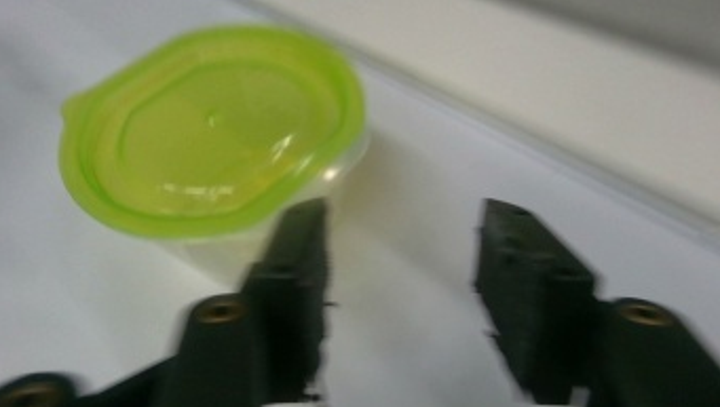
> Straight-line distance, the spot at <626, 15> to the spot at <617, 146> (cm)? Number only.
10.2
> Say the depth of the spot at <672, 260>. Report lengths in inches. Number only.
7.0
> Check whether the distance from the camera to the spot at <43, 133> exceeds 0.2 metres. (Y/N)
Y
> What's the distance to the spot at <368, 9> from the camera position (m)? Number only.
0.282
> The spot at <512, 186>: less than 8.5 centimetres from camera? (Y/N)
N
